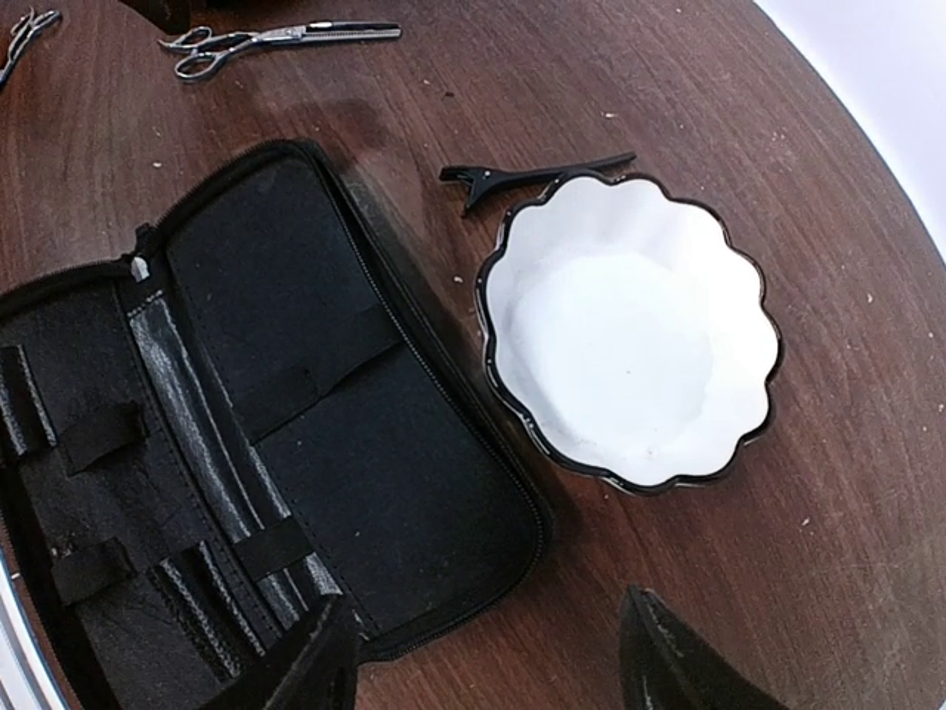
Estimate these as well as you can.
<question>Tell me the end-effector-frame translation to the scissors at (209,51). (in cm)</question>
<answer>Left 17.8 cm, up 16.5 cm, forward 24.5 cm.</answer>
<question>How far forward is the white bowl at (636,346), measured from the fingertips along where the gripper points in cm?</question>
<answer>~14.7 cm.</answer>
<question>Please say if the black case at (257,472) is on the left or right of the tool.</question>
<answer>Left.</answer>
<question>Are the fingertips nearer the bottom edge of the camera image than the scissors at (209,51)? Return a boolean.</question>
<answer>True.</answer>
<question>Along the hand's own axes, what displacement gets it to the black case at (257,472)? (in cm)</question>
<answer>Left 9.2 cm, down 3.2 cm, forward 8.8 cm.</answer>
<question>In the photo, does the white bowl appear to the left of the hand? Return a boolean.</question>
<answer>False</answer>
